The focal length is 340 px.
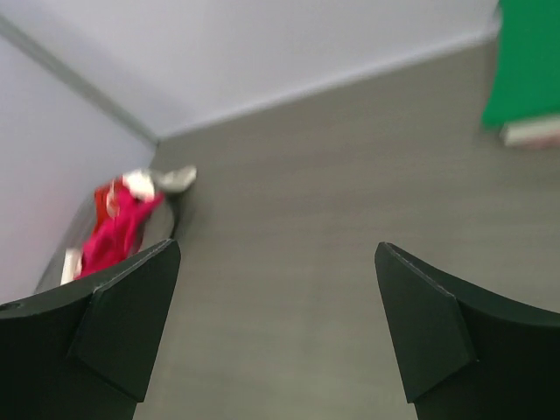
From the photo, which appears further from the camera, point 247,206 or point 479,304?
point 247,206

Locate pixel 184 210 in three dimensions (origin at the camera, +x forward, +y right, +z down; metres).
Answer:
(0.708, -0.201, 0.002)

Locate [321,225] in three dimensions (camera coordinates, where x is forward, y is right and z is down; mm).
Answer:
(496, 58, 23)

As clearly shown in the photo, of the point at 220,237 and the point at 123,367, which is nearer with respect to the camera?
the point at 123,367

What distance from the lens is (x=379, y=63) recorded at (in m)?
0.590

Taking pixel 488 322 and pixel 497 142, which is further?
pixel 497 142

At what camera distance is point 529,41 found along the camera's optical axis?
36.6 cm

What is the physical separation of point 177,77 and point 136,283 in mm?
739

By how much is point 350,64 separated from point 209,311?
49.2cm

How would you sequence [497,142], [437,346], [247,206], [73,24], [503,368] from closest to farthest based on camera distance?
[503,368] < [437,346] < [497,142] < [247,206] < [73,24]

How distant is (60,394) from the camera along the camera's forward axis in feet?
0.243

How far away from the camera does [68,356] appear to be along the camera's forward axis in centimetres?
7.4

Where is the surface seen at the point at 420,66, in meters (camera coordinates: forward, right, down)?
(0.532, 0.218, -0.223)

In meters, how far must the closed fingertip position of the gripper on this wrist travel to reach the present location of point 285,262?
0.356

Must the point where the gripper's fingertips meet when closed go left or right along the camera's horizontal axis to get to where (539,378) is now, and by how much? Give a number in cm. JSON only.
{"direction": "right", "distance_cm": 4.7}

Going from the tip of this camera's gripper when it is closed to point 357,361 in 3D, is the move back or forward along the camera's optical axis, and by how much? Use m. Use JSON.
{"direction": "forward", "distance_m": 0.231}

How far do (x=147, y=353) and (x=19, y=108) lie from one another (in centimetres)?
86.2

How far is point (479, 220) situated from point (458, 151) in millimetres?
99

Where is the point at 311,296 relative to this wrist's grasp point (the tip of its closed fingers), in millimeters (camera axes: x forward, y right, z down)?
(302, 42, 96)

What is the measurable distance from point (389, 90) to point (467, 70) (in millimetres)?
111

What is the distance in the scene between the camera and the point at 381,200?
45.8 centimetres

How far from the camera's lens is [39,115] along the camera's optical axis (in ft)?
2.536

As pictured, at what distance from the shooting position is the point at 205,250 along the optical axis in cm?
61.3

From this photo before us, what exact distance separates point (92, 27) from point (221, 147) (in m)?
0.344

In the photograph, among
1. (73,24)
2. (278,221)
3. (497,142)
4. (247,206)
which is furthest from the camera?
(73,24)

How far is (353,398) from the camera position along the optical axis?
36.5cm

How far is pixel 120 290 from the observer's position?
0.097 metres
